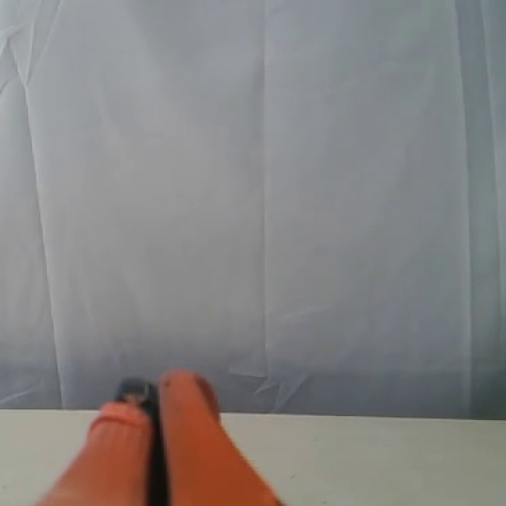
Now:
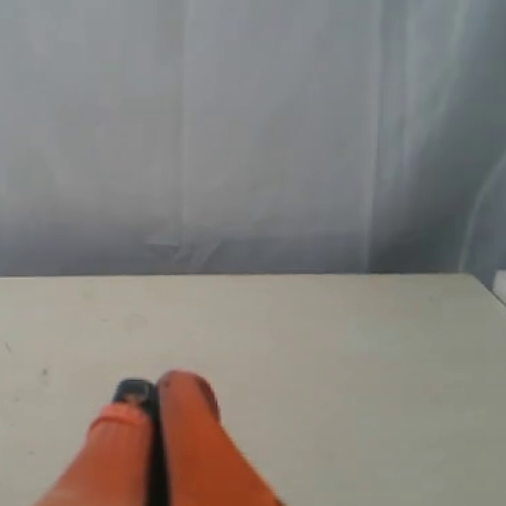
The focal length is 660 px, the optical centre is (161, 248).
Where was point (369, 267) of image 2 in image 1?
[470, 412]
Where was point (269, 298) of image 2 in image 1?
[360, 446]
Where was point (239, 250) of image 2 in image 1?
[326, 385]
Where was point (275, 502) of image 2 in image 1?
on the gripper
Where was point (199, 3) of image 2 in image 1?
[285, 148]
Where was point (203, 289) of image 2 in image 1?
[289, 431]
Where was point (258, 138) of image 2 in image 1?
[345, 275]
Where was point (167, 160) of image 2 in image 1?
[251, 294]
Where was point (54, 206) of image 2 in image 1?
[138, 335]
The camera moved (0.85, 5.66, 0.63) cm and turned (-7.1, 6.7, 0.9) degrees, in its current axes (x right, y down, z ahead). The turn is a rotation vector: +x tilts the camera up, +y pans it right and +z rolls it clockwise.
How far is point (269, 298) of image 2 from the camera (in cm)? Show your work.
In image 1: (360, 446)
Lens distortion: small
Corrected for the turn = (360, 446) rotated by (7.1, -6.7, -0.9) degrees = (276, 353)
Shift in y = 353 - 298 = 55 px
Pixels from centre = 353 - 248 = 105 px
Depth = (focal length * move down - pixels from centre * move ahead) / shift = (660 * 5.66 - 105 * 0.63) / 55 = (3735.6 - 66.15) / 55 = 3669.45 / 55 = 66.7 cm
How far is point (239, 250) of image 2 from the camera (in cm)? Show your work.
In image 1: (326, 385)
Lens distortion: small
Corrected for the turn = (326, 385) rotated by (7.1, -6.7, -0.9) degrees = (245, 297)
Shift in y = 297 - 250 = 47 px
Pixels from centre = 297 - 248 = 49 px
Depth = (focal length * move down - pixels from centre * move ahead) / shift = (660 * 5.66 - 49 * 0.63) / 47 = (3735.6 - 30.87) / 47 = 3704.73 / 47 = 78.8 cm
